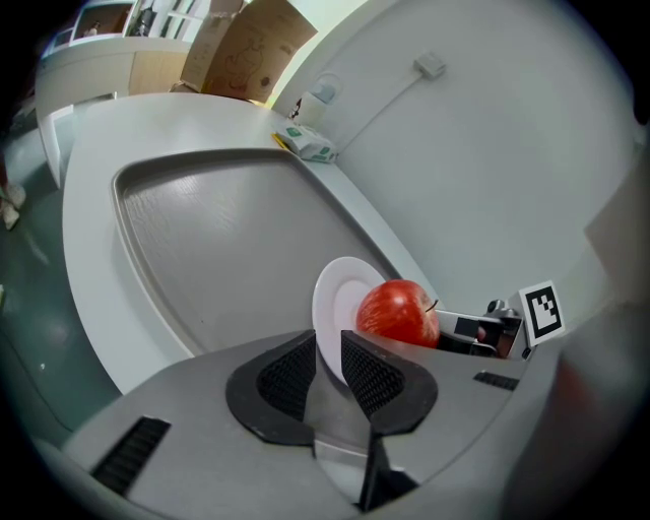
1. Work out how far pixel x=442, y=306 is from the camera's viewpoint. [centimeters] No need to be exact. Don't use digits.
Fifty-four centimetres.
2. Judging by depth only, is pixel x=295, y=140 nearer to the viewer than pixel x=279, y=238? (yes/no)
No.
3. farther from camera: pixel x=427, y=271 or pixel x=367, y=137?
Pixel x=427, y=271.
